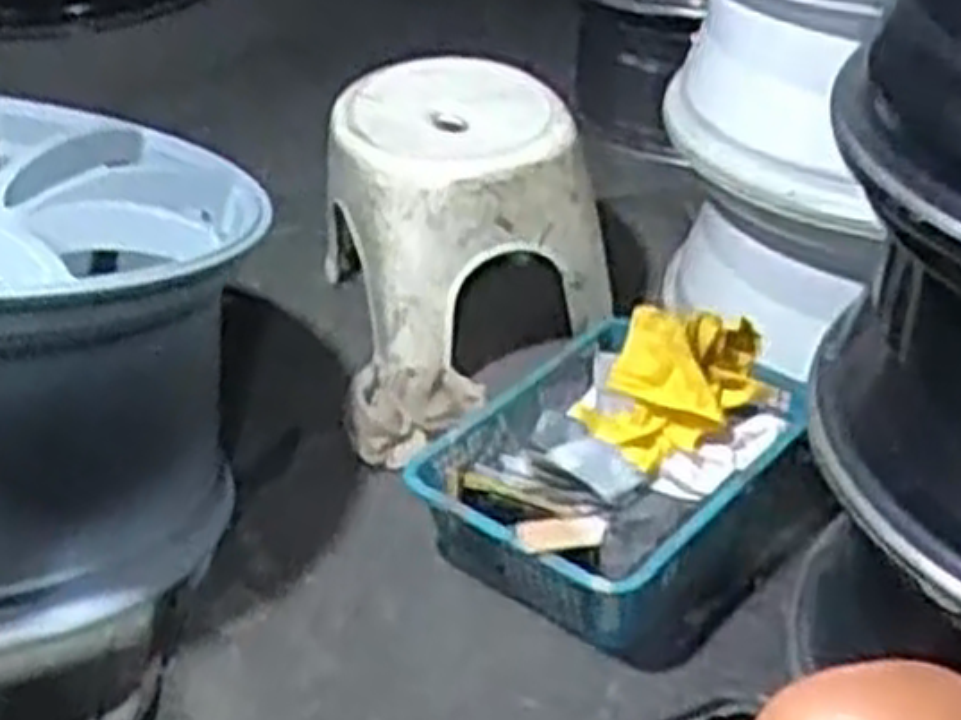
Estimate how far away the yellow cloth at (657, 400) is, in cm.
117.4
